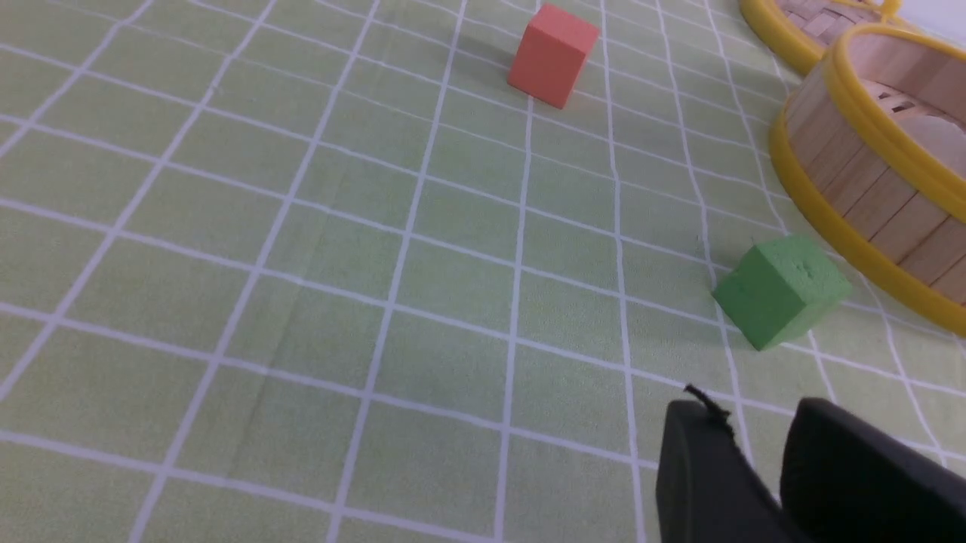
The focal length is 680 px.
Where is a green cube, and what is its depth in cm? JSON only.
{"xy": [786, 285], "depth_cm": 28.2}
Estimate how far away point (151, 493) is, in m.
0.184
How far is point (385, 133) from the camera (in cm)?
31.8
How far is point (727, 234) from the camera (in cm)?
35.2
